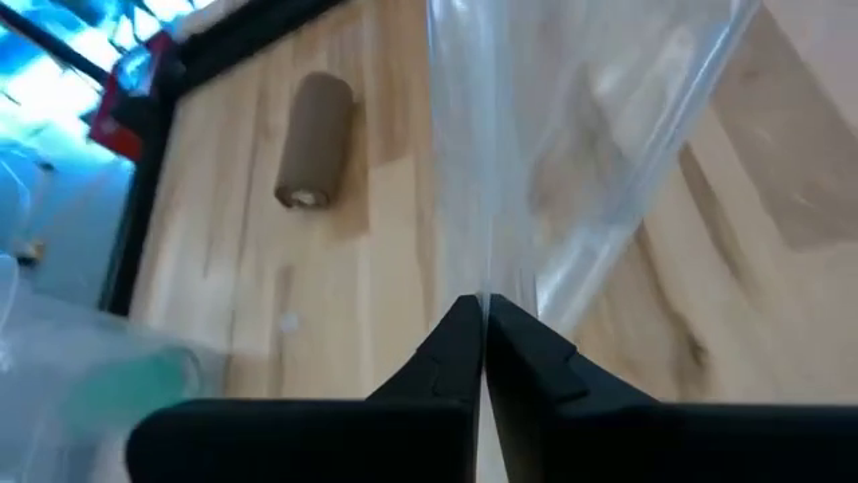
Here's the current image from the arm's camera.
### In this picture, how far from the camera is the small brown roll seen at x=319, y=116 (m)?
approx. 0.332 m

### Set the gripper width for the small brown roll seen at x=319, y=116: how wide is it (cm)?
approx. 4.5 cm

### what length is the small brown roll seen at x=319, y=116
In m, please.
approx. 0.110 m

